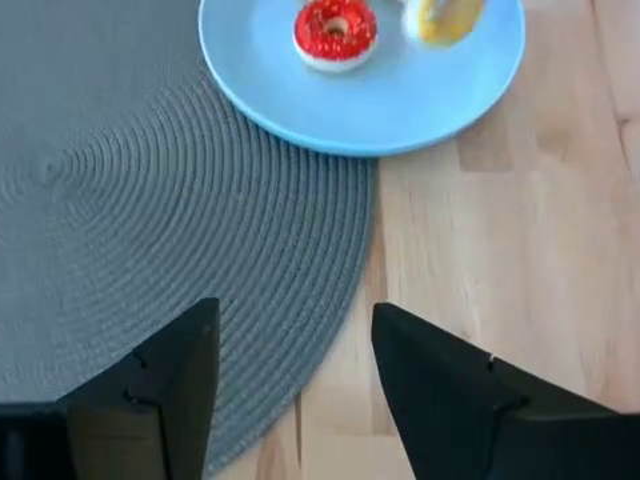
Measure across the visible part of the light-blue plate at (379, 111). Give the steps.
Physical span: about 16.1 cm
Edges: (215, 78), (512, 78)
Apparent span = 512 - 215 = 297 px
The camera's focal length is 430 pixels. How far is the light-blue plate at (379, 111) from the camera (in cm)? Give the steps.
Depth = focal length * physical span / apparent span = 430 * 16.1 / 297 = 23.3 cm
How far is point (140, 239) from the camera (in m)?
0.231
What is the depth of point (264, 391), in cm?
20.1
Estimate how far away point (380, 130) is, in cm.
23.8
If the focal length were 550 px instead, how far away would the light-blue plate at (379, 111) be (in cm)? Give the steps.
Depth = focal length * physical span / apparent span = 550 * 16.1 / 297 = 29.8 cm
